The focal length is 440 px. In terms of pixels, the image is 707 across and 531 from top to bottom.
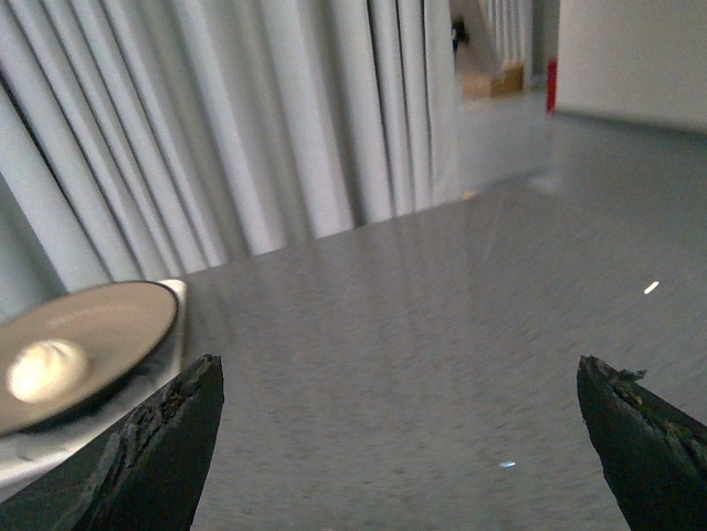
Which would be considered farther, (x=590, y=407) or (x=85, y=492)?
(x=590, y=407)

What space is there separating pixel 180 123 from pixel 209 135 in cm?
3.6

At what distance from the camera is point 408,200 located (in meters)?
0.633

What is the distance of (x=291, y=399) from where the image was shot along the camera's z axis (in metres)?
0.365

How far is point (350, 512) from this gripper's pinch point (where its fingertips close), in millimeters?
209

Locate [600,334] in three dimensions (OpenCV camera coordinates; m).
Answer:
(0.197, 0.051, 0.349)

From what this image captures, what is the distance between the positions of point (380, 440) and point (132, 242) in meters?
0.429

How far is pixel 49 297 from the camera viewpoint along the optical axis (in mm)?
575

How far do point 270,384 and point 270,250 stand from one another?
269mm

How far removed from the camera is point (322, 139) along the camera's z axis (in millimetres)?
572

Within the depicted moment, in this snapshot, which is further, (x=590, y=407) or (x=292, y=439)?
(x=292, y=439)

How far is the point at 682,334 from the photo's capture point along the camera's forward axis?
0.333 meters

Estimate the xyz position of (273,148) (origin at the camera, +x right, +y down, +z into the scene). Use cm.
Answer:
(-10.4, -15.8, 56.9)

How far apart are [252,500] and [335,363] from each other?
133mm

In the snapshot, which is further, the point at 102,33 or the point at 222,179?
the point at 222,179

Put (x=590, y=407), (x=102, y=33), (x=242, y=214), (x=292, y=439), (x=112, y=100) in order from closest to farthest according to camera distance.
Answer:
(x=590, y=407)
(x=292, y=439)
(x=102, y=33)
(x=112, y=100)
(x=242, y=214)

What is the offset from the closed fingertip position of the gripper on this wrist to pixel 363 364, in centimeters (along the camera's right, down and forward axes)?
(0.1, 5.8, 28.0)

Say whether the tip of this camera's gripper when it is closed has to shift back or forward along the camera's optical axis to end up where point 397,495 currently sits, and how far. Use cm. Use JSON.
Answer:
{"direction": "forward", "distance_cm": 16.9}

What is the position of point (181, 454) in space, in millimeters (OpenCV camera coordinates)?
(-33, 35, 83)

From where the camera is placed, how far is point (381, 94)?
564 mm

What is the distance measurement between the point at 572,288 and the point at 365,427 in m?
0.237

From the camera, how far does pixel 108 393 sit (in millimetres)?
399

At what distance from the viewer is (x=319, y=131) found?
56.7 centimetres

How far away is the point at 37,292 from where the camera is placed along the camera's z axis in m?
0.564

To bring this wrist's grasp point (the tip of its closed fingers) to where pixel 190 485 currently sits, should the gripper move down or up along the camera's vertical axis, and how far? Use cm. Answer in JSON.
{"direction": "down", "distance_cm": 2.0}

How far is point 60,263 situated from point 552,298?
1.923 feet

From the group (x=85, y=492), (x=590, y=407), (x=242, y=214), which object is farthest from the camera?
(x=242, y=214)
